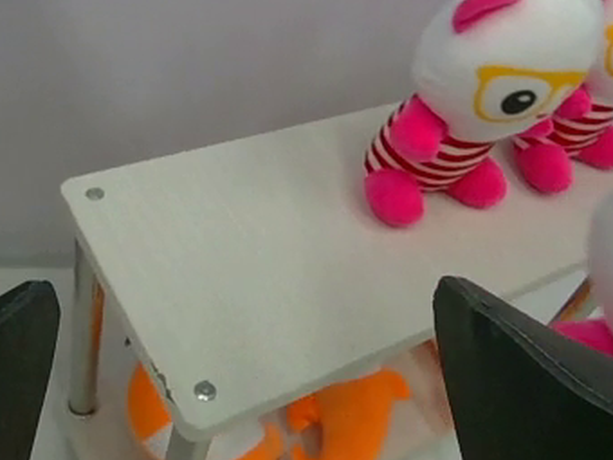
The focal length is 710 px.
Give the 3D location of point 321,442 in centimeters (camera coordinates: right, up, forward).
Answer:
(1.3, -20.0, 67.5)

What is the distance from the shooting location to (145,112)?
28.83 inches

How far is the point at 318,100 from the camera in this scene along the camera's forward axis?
2.534 ft

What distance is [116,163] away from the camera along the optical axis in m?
0.78

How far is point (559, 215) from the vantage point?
0.56 meters

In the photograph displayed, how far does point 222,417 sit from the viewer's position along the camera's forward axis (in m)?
0.37

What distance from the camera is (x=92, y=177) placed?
46.8cm

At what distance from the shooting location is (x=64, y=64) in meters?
0.67

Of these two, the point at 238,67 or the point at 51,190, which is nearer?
the point at 238,67

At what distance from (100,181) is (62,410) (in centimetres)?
33.9

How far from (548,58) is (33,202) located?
60.0cm

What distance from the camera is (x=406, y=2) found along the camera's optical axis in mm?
703

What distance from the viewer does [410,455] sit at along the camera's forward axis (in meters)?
0.72

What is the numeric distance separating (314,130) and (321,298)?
168mm

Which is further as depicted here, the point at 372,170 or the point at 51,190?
the point at 51,190

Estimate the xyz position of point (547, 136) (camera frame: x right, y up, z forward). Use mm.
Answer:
(187, 74, 569)

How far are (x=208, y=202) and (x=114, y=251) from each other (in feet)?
0.26

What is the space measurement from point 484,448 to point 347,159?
0.44 m

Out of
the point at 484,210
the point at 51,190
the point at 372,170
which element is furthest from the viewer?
the point at 51,190

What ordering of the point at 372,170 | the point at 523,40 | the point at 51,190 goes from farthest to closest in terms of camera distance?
the point at 51,190 > the point at 372,170 > the point at 523,40

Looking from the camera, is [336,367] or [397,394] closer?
[336,367]

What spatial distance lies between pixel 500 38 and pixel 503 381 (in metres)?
0.32

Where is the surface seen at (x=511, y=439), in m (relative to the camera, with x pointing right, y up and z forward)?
(0.030, -0.031, 0.110)
